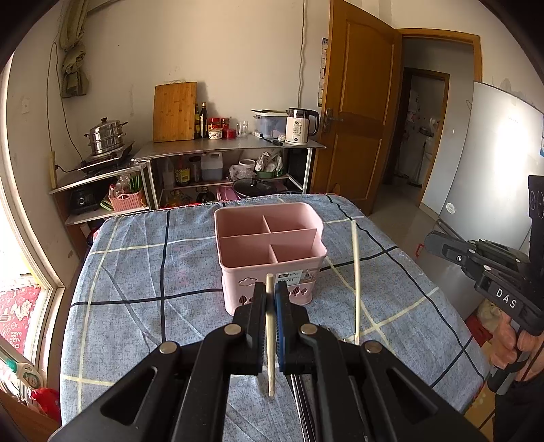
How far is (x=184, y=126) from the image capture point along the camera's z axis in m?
1.25

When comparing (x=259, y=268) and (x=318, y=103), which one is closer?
(x=259, y=268)

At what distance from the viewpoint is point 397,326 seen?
29.4cm

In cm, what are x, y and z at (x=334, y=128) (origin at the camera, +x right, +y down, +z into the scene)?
(47.5, -76.9, 133.5)

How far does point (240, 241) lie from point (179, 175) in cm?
132.4

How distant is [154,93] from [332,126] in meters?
1.32

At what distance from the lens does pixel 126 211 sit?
106.7cm

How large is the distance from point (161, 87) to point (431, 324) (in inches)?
70.36

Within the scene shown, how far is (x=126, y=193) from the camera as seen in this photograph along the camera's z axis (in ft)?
3.31

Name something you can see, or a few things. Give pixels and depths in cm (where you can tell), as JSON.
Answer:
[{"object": "blue checked table", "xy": [136, 272], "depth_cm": 35.6}, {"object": "wooden door", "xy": [357, 112], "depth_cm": 130.2}, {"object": "pale wooden chopstick", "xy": [270, 337], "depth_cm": 11.0}, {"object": "fridge", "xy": [493, 170]}, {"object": "pink utensil basket", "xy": [270, 245], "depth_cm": 30.3}]

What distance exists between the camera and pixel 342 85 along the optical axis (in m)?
1.14

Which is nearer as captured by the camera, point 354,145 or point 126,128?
point 126,128

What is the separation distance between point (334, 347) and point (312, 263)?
0.22 meters

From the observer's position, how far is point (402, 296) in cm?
34.6

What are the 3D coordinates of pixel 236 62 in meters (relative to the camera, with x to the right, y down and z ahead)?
(-0.237, -1.261, 1.141)

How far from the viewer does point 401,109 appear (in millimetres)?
2283

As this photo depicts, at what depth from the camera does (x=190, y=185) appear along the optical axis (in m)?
1.45

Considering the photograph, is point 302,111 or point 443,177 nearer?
point 302,111
